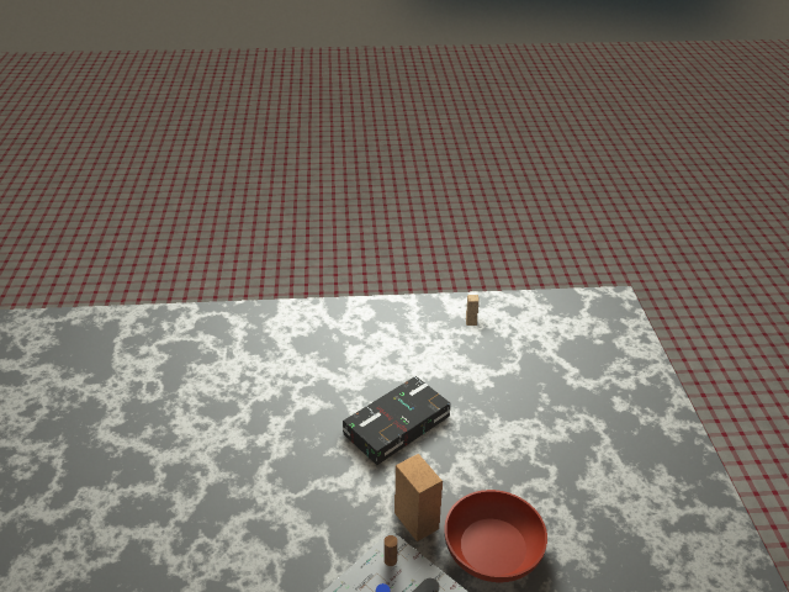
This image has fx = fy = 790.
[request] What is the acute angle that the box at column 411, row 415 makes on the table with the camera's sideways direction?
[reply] 41 degrees
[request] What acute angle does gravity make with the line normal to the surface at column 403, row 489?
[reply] 90 degrees
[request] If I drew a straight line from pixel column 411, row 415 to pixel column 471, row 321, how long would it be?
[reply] 278 mm
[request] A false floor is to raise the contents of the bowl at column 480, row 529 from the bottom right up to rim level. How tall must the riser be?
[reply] 33 mm
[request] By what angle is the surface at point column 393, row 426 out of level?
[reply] 0 degrees
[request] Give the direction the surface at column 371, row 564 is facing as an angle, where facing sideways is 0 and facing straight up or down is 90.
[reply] 90 degrees
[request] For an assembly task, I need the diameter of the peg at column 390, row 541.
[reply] 17 mm
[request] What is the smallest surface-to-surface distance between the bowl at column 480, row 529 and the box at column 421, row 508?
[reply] 10 mm
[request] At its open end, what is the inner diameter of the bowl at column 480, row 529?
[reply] 130 mm
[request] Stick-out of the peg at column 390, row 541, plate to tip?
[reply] 42 mm
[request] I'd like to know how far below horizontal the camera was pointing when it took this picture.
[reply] 38 degrees
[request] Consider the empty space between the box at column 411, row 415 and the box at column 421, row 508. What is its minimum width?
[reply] 86 mm
